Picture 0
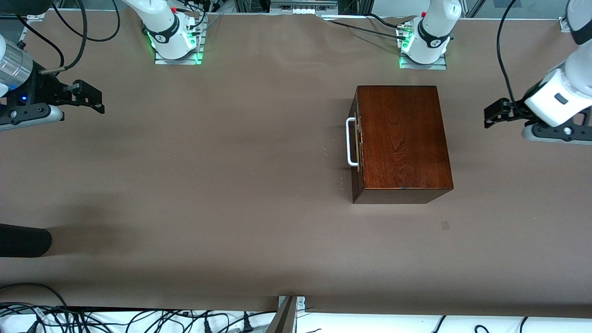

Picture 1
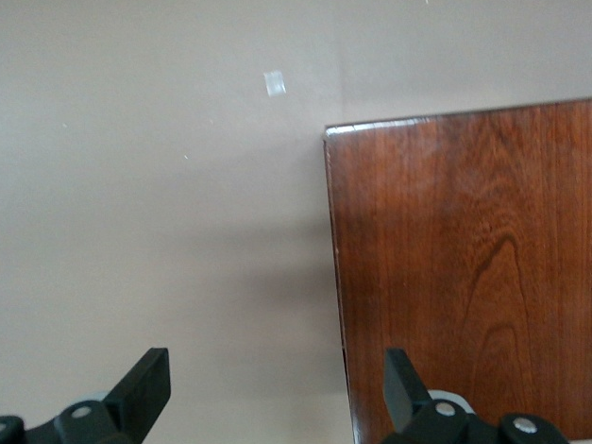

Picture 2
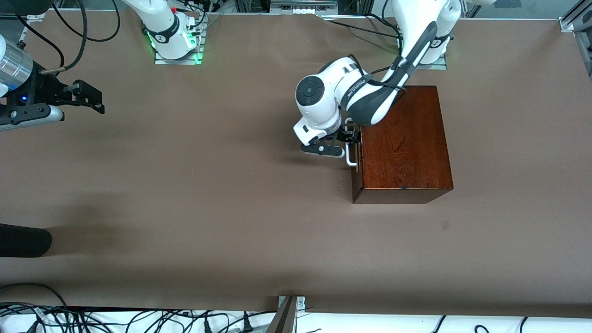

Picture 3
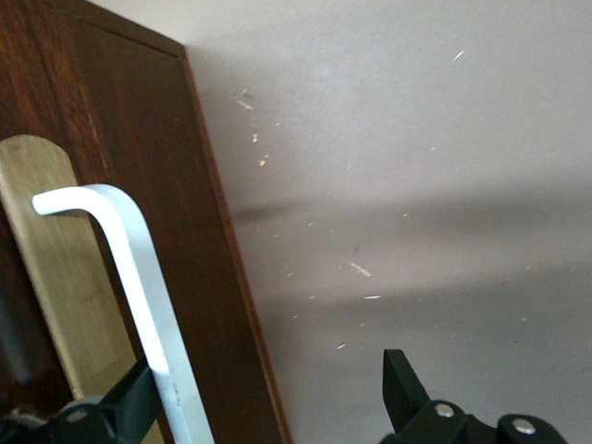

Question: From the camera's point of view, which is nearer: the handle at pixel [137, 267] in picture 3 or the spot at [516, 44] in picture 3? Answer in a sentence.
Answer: The closer one is the handle at pixel [137, 267] in picture 3.

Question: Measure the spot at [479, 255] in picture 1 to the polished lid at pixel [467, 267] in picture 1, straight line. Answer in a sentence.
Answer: My estimate is 1.5 centimeters.

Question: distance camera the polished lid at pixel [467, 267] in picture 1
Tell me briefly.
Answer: Looks like 33.8 centimeters.

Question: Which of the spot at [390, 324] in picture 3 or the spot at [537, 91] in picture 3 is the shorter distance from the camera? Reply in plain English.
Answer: The spot at [537, 91] in picture 3, by the look of it.

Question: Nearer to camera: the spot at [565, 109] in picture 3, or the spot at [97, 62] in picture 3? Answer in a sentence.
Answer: That's the spot at [97, 62] in picture 3.

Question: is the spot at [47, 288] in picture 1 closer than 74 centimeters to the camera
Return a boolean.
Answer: True

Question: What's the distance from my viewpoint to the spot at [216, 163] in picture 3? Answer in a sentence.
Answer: I'd say 27.4 centimeters.

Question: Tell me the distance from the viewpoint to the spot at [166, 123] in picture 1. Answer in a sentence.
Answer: It's about 52.7 centimeters away.

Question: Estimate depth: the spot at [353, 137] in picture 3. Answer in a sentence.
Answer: Its depth is about 24.5 centimeters.

